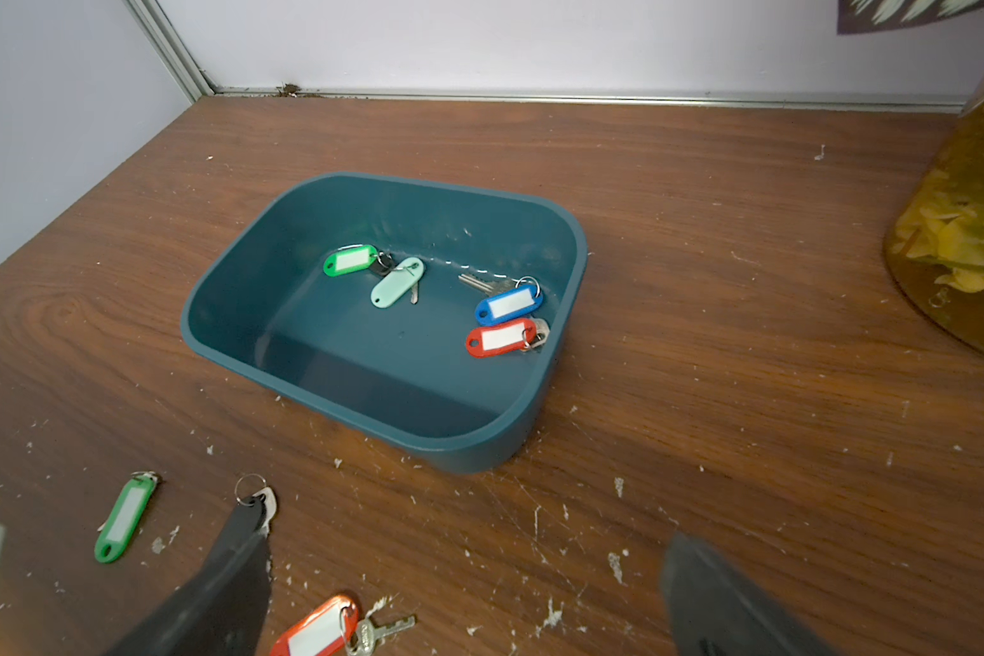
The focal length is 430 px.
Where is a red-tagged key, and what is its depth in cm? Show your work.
Position in the image: (503, 339)
Edge pixels: (465, 344), (536, 331)
Size in the image = sqrt((536 - 465)**2 + (344 - 331)**2) = 72 px
Actual size ~ 5.0 cm
Distance = focal length * actual size / size in the image = 430 * 5.0 / 72 = 29.9 cm
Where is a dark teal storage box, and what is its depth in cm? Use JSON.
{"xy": [283, 323], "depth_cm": 35.6}
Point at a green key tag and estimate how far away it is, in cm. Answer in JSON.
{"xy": [134, 495], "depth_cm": 29.2}
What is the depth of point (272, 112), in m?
0.65
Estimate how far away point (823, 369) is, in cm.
24.2
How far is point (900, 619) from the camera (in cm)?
17.6
